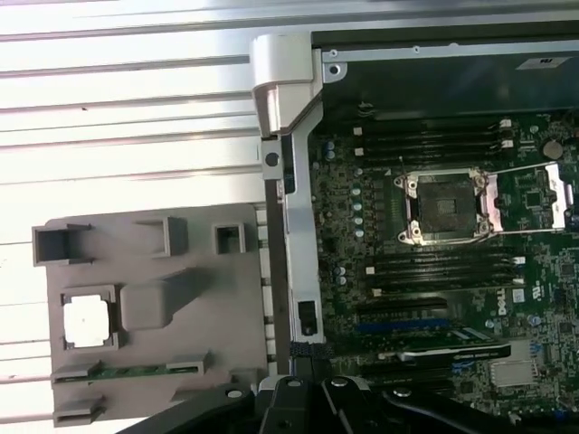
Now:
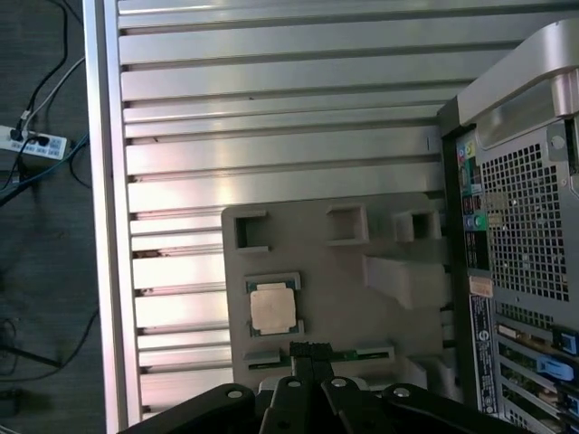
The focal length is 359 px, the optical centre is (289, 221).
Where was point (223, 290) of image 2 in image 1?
[45, 302]
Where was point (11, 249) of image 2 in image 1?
out of view
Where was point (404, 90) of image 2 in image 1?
[235, 101]
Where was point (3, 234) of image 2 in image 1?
out of view
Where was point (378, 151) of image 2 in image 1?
[206, 162]
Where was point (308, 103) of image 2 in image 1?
[137, 114]
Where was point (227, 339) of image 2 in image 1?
[47, 351]
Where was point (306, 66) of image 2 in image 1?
[136, 77]
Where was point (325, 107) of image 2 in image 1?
[154, 118]
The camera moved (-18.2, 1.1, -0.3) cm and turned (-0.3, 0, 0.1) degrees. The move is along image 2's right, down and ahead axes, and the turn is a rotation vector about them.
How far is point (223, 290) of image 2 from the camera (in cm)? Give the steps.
In image 1: (45, 302)
Lens distortion: small
With the camera's turn undone = (45, 302) rotated by (0.3, 0, -0.1) degrees = (45, 300)
Shift in x = 45 - 223 = -178 px
Pixels from centre = 45 - 289 = -244 px
Depth = (focal length * move right - pixels from centre * move ahead) / shift = (359 * (-18.2) - (-244) * (-0.3)) / (-178) = (-6533.8 - 73.2) / (-178) = -6607 / (-178) = 37.1 cm
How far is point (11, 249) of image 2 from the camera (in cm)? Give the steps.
In image 1: out of view, so can't triangulate
Estimated depth ~ 117.5 cm
